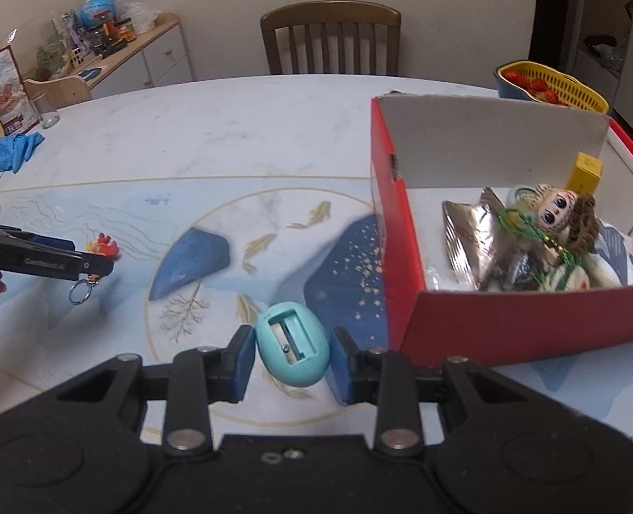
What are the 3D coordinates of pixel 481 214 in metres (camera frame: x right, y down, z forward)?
(0.141, -0.035, 0.285)

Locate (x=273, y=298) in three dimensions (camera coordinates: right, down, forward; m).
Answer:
(-0.036, 0.035, 0.305)

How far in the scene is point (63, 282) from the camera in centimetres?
32.8

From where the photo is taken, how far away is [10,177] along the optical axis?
0.502 metres

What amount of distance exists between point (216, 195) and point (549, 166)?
385 millimetres

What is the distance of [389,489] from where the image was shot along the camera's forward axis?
4.6cm

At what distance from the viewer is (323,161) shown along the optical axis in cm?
42.3

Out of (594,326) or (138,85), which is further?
(138,85)

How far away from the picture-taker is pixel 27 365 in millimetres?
260

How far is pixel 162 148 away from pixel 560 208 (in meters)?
0.505

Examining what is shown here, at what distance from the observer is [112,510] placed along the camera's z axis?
0.035 meters

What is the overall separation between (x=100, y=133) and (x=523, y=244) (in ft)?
2.180

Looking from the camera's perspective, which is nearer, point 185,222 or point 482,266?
point 482,266

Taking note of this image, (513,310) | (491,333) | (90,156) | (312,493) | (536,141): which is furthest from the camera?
(90,156)

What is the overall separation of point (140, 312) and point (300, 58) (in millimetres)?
1116

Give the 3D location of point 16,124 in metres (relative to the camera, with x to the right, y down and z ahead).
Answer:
(-0.707, -0.316, 0.599)

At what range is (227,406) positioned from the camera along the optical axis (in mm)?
244

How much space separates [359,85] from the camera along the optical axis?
1.833 feet

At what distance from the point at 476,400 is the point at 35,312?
41.0 cm

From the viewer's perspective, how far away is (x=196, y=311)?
29.9 cm

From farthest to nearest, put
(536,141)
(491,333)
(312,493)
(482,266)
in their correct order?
(536,141)
(482,266)
(491,333)
(312,493)

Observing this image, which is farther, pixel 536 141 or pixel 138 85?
pixel 138 85

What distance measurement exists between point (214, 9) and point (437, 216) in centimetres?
118.0
